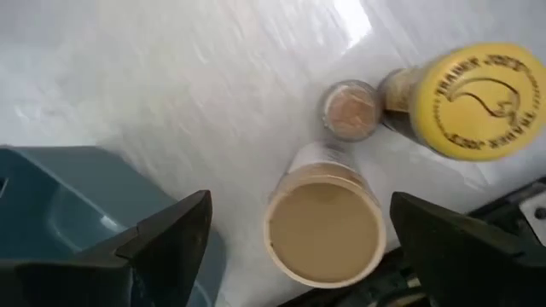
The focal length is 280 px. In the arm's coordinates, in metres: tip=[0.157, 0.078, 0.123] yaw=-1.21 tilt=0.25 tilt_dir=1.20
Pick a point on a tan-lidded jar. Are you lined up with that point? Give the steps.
Tan-lidded jar: pixel (324, 228)
Where the gripper would land: (308, 183)
Error right in the picture ≈ 0.008 m
Error up in the picture ≈ -0.023 m
Picture right, in the arm's axes = (cos(yaw), sin(yaw)) = (cos(-1.21), sin(-1.21)) = (0.353, -0.936)
Picture up, in the arm's axes = (-sin(yaw), cos(yaw)) = (0.936, 0.353)
Move = error right × picture right + error up × picture up = 0.008 × (0.353, -0.936) + (-0.023) × (0.936, 0.353) = (-0.019, -0.016) m
New position = tip + move = (0.157, 0.078) + (-0.019, -0.016) = (0.138, 0.062) m
Distance to move = √((-0.019)² + (-0.016)²) = 0.025 m
Lined up (within 0.02 m)? 0.025 ≥ 0.02, so no
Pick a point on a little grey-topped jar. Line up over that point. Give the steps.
Little grey-topped jar: pixel (350, 111)
Where the gripper would land: (308, 183)
Error right in the picture ≈ 0.021 m
Error up in the picture ≈ 0.034 m
Picture right, in the arm's axes = (cos(yaw), sin(yaw)) = (cos(-1.21), sin(-1.21)) = (0.353, -0.936)
Picture up, in the arm's axes = (-sin(yaw), cos(yaw)) = (0.936, 0.353)
Move = error right × picture right + error up × picture up = 0.021 × (0.353, -0.936) + 0.034 × (0.936, 0.353) = (0.039, -0.008) m
New position = tip + move = (0.157, 0.078) + (0.039, -0.008) = (0.196, 0.070) m
Distance to move = √(0.039² + (-0.008)²) = 0.040 m
Lined up before the move (within 0.02 m)? 0.040 ≥ 0.02, so no
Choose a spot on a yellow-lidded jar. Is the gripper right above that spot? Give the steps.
Yellow-lidded jar: pixel (473, 97)
Where the gripper would land: (308, 183)
Error right in the picture ≈ 0.066 m
Error up in the picture ≈ 0.041 m
Picture right, in the arm's axes = (cos(yaw), sin(yaw)) = (cos(-1.21), sin(-1.21)) = (0.353, -0.936)
Picture up, in the arm's axes = (-sin(yaw), cos(yaw)) = (0.936, 0.353)
Move = error right × picture right + error up × picture up = 0.066 × (0.353, -0.936) + 0.041 × (0.936, 0.353) = (0.062, -0.047) m
New position = tip + move = (0.157, 0.078) + (0.062, -0.047) = (0.219, 0.031) m
Distance to move = √(0.062² + (-0.047)²) = 0.078 m
Lined up (within 0.02 m)? 0.078 ≥ 0.02, so no
